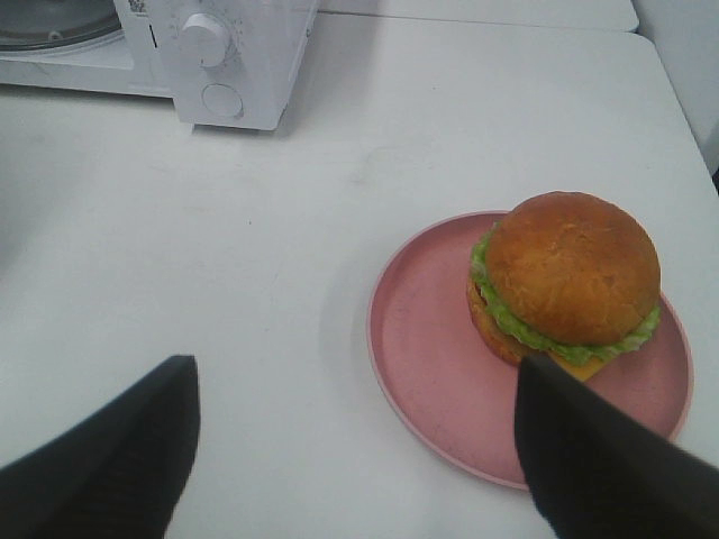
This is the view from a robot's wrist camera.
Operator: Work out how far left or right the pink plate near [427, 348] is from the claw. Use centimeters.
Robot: Estimate: 5.1 centimeters to the right.
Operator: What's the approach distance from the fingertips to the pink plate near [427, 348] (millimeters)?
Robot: About 230 millimeters, forward only.
